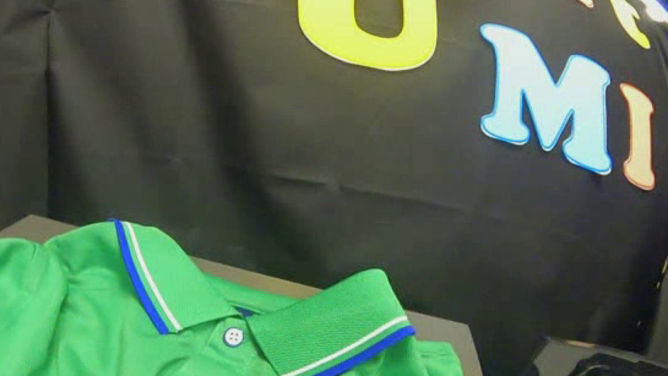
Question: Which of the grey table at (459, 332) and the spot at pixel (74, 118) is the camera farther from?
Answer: the spot at pixel (74, 118)

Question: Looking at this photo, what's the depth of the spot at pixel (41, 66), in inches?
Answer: I'd estimate 22.4 in.

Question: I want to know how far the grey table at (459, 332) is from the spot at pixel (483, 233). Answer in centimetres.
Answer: That's roughly 56.3 cm.

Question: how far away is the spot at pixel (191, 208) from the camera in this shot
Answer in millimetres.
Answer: The camera is 778 mm from the spot at pixel (191, 208).

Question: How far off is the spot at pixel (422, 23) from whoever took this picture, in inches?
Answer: 29.8 in, roughly.

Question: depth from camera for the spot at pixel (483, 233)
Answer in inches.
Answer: The depth is 32.1 in.

